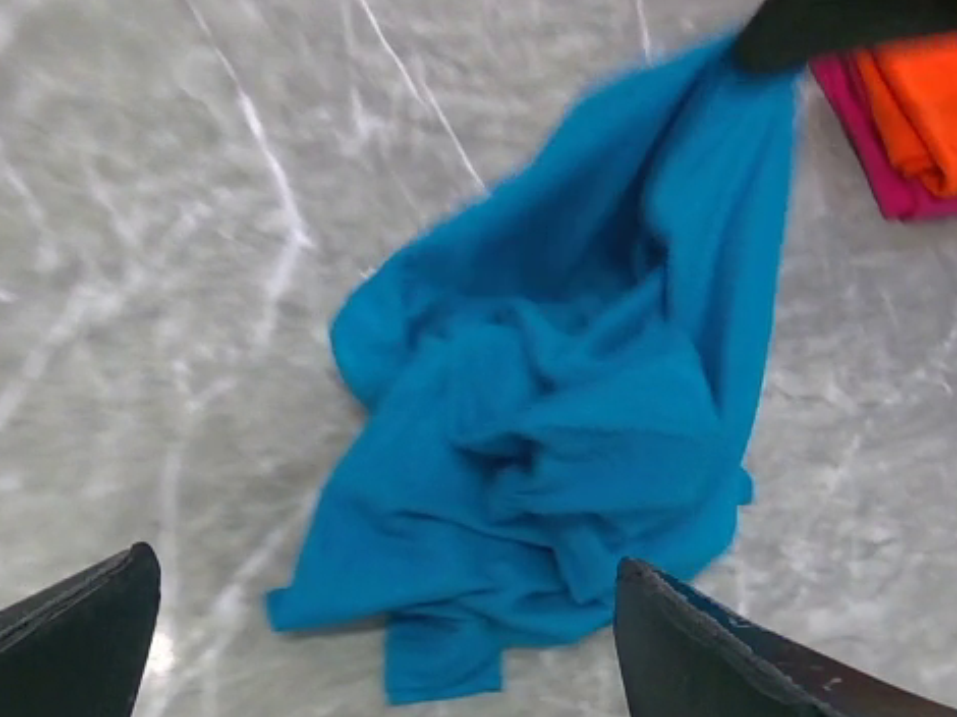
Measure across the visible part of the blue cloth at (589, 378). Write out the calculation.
Real span ≈ 18.9 cm
Endpoints: (336, 319), (754, 417)
Span in the image = √((754 - 336)² + (417 - 319)²) = 429 px
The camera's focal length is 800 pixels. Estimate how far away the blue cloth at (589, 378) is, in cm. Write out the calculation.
Depth = focal length × real span / span in the image = 800 × 18.9 / 429 = 35.2 cm
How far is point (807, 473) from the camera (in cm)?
44.4
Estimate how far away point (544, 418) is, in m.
0.305
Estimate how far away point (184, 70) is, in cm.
43.2
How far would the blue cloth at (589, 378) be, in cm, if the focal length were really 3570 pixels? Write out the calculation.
Depth = focal length × real span / span in the image = 3570 × 18.9 / 429 = 157.3 cm
